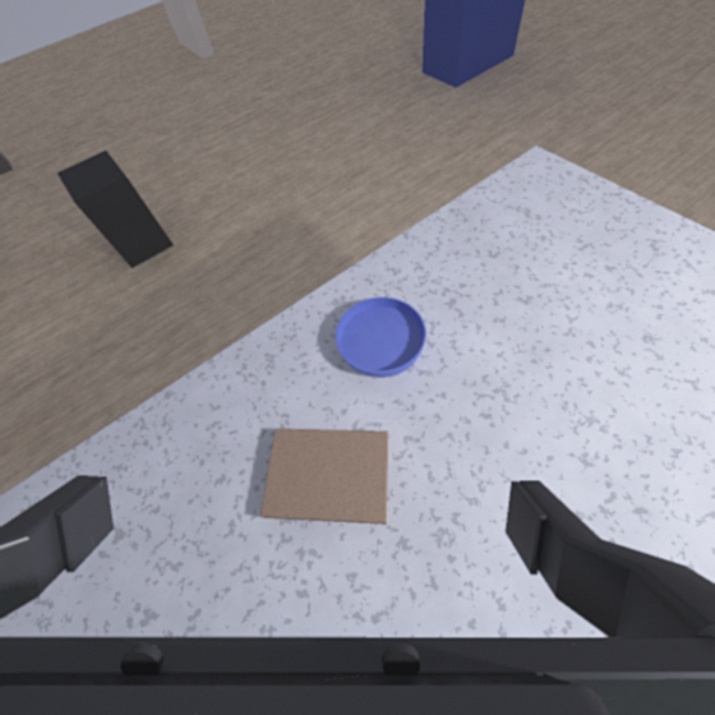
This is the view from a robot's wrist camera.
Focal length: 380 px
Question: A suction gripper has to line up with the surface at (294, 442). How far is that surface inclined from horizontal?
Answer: 0 deg

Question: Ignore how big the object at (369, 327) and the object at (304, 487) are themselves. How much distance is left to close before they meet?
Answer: 60 millimetres

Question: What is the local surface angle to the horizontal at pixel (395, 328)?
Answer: 0 deg

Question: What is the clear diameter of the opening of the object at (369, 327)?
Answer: 95 millimetres

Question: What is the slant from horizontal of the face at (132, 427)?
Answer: 0 deg

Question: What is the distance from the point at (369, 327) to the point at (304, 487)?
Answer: 187 millimetres

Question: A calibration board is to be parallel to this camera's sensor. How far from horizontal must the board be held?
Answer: 31 deg

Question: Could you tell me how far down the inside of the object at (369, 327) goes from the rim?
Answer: 13 millimetres

